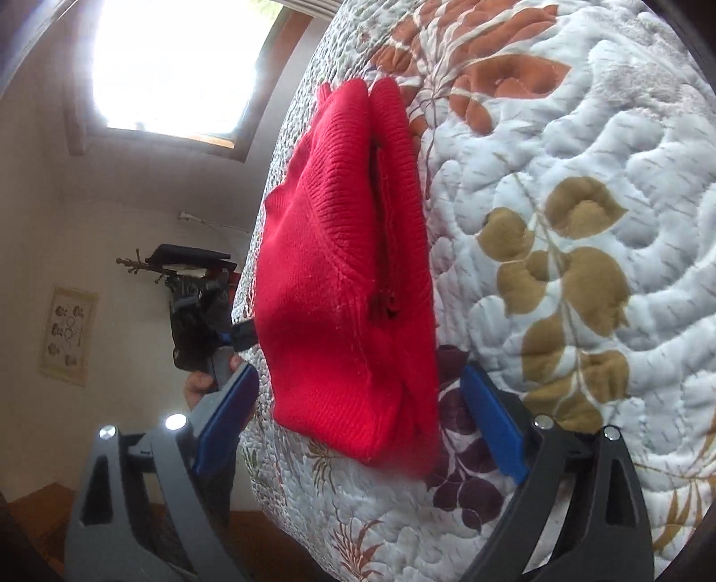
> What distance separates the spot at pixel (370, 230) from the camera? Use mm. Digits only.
124
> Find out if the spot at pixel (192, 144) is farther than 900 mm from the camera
yes
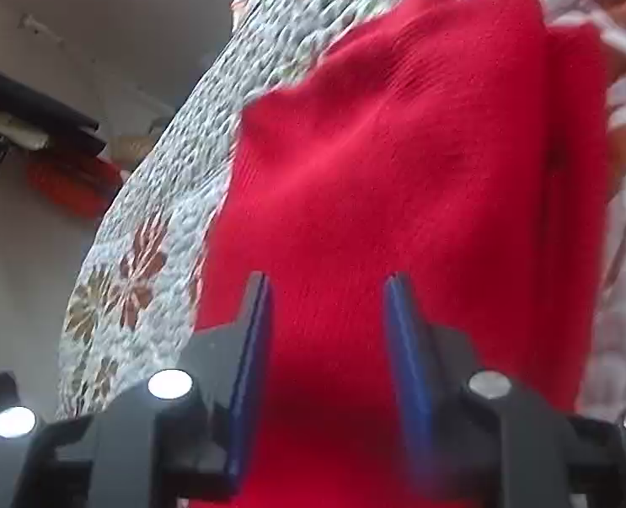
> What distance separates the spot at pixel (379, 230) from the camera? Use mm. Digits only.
182
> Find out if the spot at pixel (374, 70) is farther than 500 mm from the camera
no
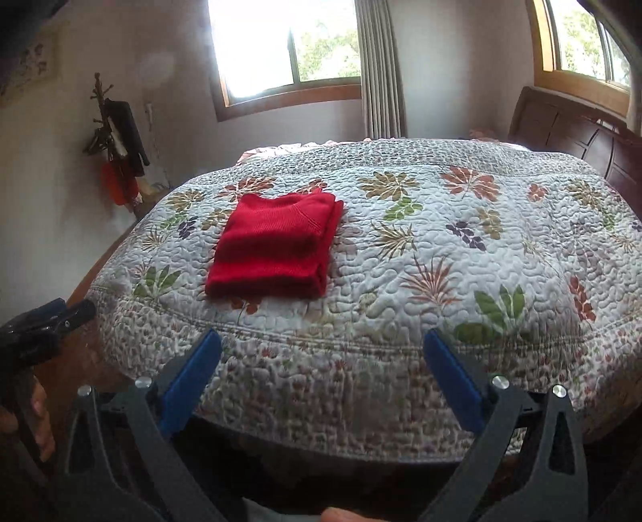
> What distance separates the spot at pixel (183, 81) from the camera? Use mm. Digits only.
1661
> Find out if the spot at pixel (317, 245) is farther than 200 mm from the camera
yes
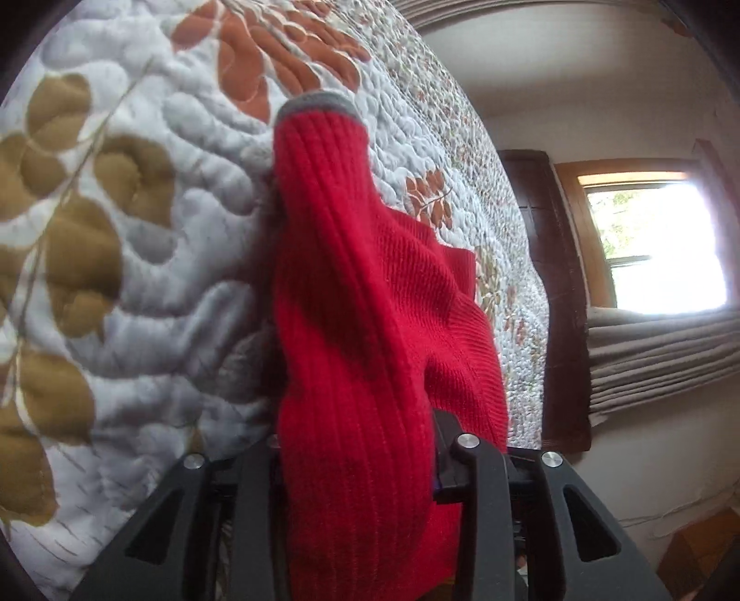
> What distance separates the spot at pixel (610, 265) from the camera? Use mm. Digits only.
1183
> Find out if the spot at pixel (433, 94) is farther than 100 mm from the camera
yes
